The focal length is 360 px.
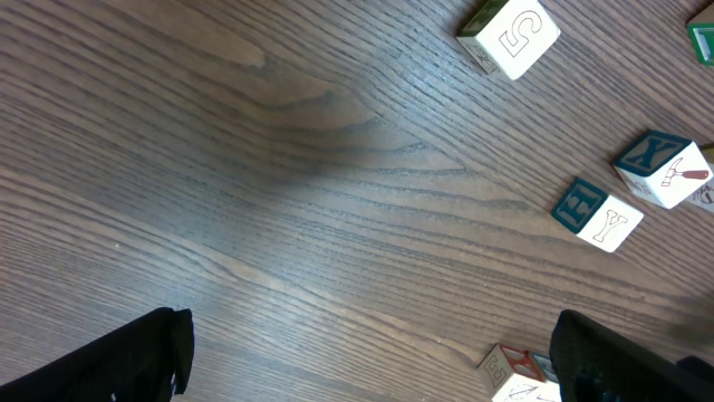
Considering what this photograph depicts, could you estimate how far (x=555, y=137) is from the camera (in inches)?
8.70

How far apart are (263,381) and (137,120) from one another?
206 millimetres

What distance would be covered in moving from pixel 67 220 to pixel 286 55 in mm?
161

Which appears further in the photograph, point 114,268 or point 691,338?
point 691,338

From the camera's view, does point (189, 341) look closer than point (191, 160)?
Yes

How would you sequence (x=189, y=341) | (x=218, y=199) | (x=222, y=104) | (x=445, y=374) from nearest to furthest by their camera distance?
(x=189, y=341) < (x=222, y=104) < (x=218, y=199) < (x=445, y=374)

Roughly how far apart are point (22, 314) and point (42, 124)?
133 mm

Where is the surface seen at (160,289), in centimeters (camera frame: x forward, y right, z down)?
(23.6, -13.0, 5.7)

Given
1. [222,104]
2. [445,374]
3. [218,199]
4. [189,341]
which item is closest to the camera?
[189,341]

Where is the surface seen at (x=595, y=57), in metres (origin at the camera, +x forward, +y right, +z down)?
(0.204, 0.135, -0.082)

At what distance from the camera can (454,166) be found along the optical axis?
0.222 meters

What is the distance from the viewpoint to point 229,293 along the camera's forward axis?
24.2cm

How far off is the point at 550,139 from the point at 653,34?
7.6cm

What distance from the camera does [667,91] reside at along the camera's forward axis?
0.216 m

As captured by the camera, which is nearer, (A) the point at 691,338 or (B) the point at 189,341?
(B) the point at 189,341

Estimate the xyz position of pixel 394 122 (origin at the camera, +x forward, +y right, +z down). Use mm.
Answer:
(207, 21, -45)

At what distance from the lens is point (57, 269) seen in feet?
0.731

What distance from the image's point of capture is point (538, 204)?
0.784 ft

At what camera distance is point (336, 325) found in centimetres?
26.3

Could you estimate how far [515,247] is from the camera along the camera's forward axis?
0.824 feet

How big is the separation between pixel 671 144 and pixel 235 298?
283 mm

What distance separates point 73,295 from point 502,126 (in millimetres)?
290

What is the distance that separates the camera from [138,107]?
0.623 feet
